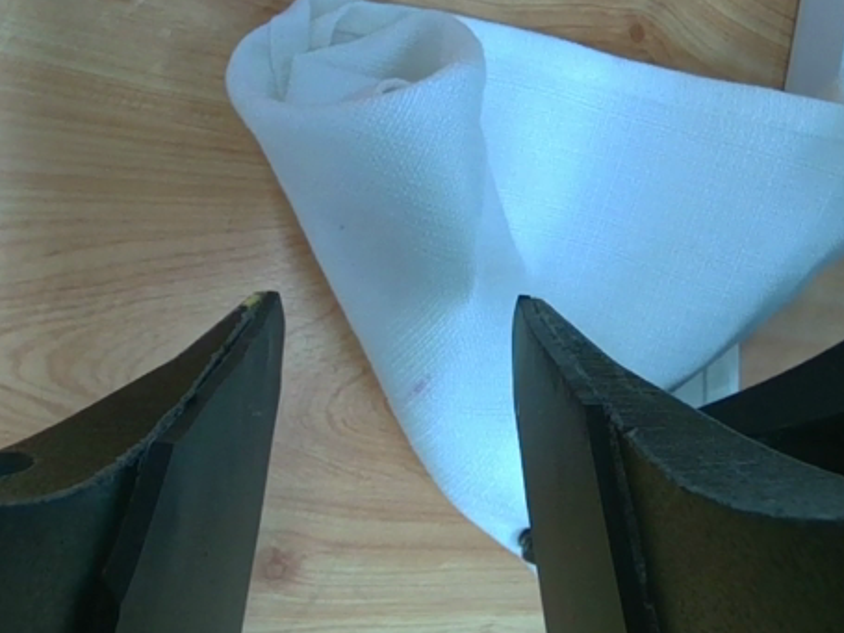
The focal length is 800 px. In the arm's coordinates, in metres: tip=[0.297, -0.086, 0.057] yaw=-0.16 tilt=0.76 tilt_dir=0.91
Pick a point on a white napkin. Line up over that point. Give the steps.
White napkin: pixel (507, 166)
Where the gripper would land: (343, 272)
Error right in the image: about 0.054 m
Error up in the image: about 0.017 m
Image right, in the arm's axes = (cos(yaw), sin(yaw)) = (cos(-0.16), sin(-0.16)) = (0.987, -0.159)
Image up, in the arm's axes = (-sin(yaw), cos(yaw)) = (0.159, 0.987)
Move = error right * image right + error up * image up = 0.054 * (0.987, -0.159) + 0.017 * (0.159, 0.987) = (0.056, 0.008) m
Target = tip + move = (0.297, -0.086) + (0.056, 0.008) = (0.353, -0.078) m
Distance to move = sqrt(0.056^2 + 0.008^2) = 0.057 m
Lined up before the move (within 0.02 m)? 0.057 >= 0.02, so no
